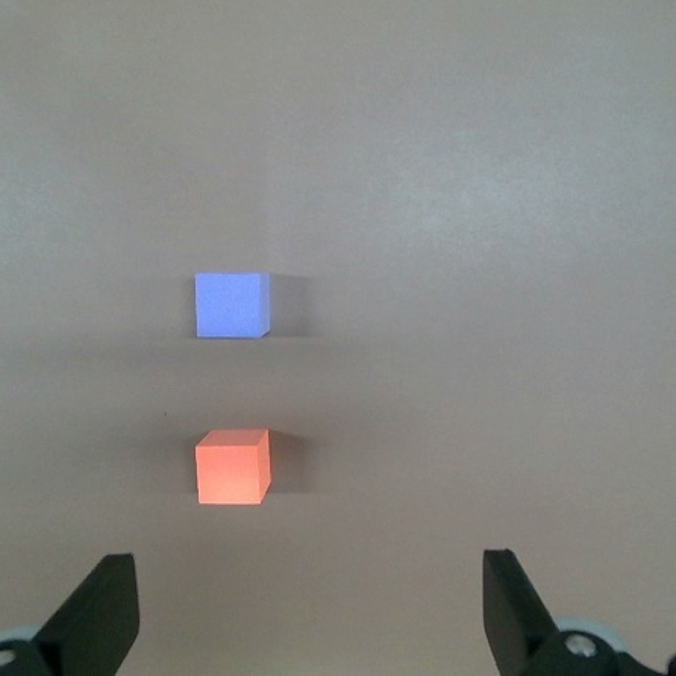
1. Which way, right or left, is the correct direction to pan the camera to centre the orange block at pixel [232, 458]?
left
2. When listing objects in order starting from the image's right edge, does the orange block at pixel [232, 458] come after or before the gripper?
after
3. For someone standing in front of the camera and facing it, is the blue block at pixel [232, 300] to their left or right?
right
